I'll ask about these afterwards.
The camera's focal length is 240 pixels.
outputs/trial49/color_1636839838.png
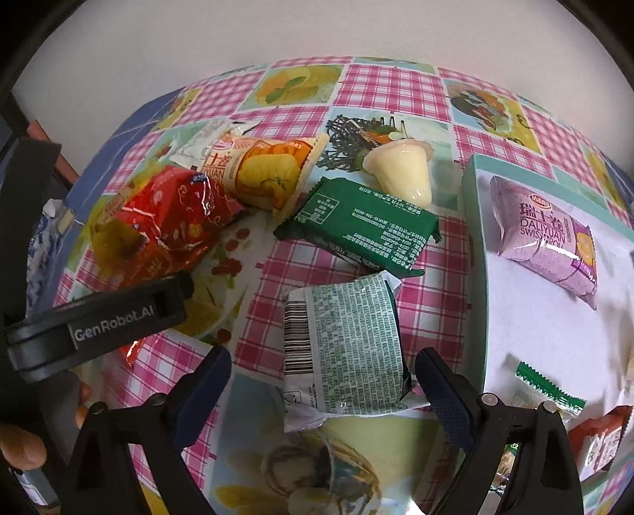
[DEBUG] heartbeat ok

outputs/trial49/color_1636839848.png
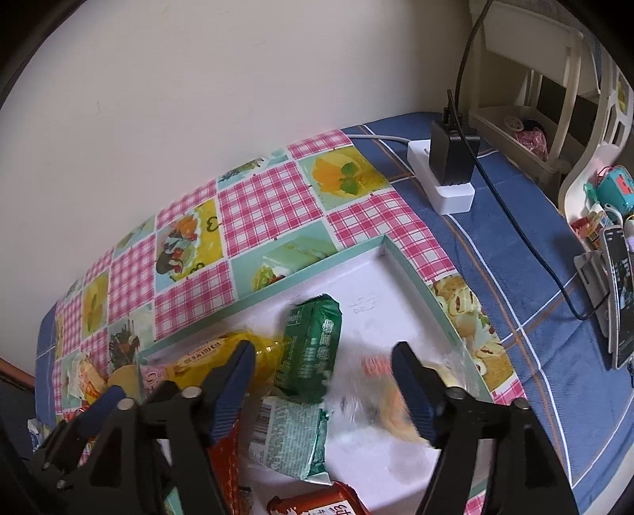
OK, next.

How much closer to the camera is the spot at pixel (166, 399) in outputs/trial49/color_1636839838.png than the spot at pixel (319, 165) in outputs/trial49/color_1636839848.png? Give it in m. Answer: 0.251 m
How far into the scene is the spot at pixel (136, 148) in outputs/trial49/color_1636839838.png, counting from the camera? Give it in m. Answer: Approx. 0.253 m
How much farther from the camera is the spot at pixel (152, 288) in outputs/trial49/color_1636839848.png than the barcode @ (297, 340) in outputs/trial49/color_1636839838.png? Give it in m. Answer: 0.174 m
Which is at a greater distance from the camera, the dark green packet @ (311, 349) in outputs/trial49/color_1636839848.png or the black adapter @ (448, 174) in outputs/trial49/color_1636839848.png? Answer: The black adapter
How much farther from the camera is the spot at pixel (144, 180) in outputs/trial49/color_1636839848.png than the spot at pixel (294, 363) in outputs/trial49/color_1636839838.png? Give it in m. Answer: 0.197 m
